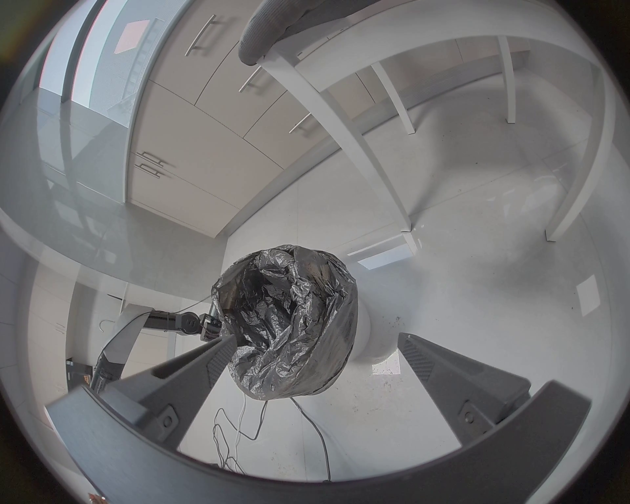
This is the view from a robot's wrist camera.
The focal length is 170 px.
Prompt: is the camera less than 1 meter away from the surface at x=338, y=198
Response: yes

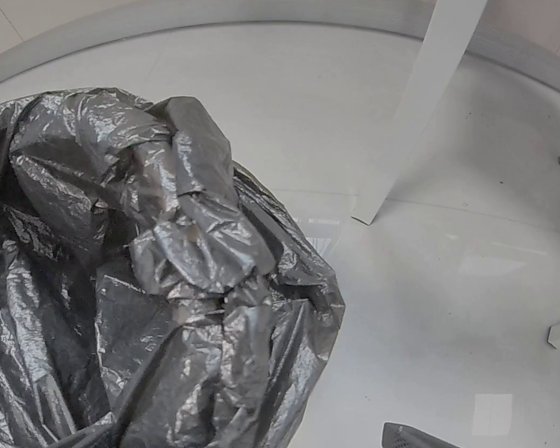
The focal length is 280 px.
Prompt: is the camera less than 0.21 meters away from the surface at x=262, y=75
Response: no

